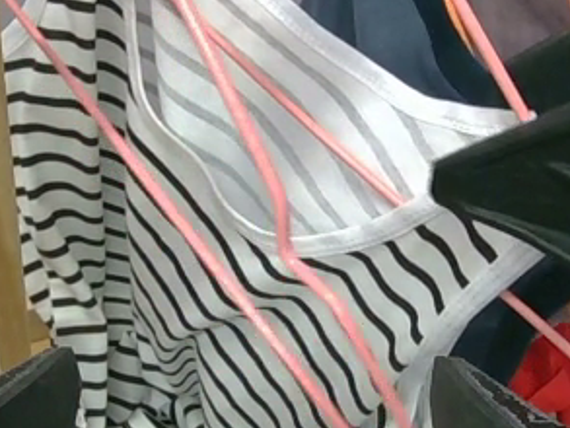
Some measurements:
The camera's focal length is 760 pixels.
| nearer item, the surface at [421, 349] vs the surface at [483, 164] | surface at [483, 164] |
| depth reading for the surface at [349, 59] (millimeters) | 327 |
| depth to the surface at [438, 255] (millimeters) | 295 |
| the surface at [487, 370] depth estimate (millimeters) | 373 |
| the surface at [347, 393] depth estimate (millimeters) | 358 |
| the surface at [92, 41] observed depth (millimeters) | 383 |
